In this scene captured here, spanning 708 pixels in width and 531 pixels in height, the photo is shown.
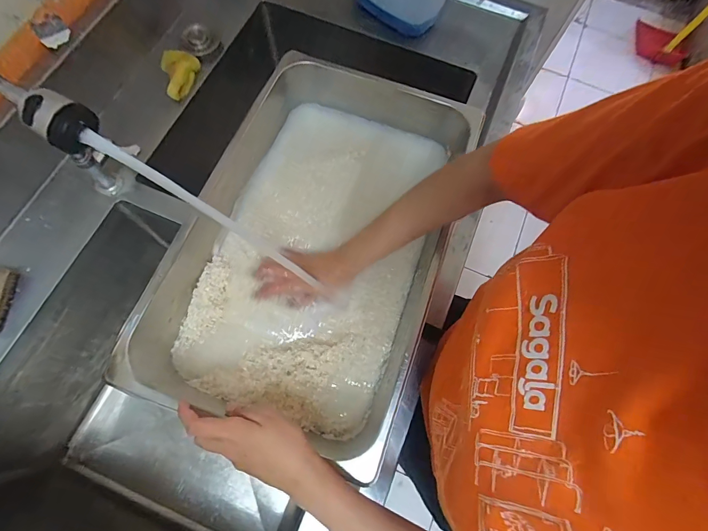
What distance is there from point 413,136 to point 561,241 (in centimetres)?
41.8

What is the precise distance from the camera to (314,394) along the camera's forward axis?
0.485 metres

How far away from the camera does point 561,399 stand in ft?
0.751

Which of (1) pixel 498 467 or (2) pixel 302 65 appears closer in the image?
(1) pixel 498 467

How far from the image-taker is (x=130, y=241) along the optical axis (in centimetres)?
73.3

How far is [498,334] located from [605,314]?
7.1cm

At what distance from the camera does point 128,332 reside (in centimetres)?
42.7

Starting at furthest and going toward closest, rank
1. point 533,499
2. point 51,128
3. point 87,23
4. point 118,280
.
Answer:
point 118,280 → point 87,23 → point 51,128 → point 533,499

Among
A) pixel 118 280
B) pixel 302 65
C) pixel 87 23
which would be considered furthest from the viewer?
pixel 118 280

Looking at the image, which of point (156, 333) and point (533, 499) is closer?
point (533, 499)

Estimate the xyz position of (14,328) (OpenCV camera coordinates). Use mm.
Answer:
(-525, 97, 566)

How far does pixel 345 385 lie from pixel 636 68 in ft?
7.698

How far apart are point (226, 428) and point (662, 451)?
1.144 feet

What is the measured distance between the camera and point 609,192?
219 millimetres

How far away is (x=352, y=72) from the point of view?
1.823ft

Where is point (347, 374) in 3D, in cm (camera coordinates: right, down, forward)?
(-0.8, 14.7, 49.4)

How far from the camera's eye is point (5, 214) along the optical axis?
62.0 centimetres

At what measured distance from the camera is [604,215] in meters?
0.216

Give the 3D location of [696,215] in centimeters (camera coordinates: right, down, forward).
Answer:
(17.1, -2.5, 18.3)

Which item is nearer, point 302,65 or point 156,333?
point 156,333

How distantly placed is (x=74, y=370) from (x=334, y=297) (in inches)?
21.94

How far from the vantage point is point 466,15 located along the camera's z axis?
785mm

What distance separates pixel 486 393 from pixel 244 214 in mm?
420
